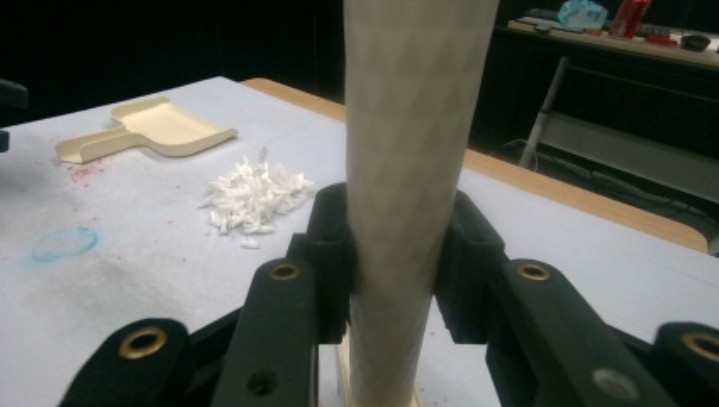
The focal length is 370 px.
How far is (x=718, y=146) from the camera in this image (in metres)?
1.289

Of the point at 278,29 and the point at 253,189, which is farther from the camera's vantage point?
the point at 278,29

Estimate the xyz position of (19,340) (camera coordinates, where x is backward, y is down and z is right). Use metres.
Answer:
(-0.250, 0.093, -0.231)

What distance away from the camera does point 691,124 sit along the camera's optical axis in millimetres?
1304

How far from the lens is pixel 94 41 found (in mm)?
1079

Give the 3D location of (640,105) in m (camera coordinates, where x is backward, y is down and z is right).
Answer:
(-1.365, -0.363, 1.050)

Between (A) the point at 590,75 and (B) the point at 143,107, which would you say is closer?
(B) the point at 143,107

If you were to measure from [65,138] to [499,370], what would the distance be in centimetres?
59.1

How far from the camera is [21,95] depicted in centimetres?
38.0

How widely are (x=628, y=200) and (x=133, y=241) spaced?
78.55 inches

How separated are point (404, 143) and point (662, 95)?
169.2 centimetres

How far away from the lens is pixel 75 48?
104.4 cm

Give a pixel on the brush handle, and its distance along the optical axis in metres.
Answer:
[411, 153], 0.068 metres

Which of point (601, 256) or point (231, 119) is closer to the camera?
point (601, 256)

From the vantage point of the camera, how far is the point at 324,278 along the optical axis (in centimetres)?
7.8

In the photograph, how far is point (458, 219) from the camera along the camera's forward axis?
0.086 meters

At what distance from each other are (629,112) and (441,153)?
5.591 ft

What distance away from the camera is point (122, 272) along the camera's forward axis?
1.003ft
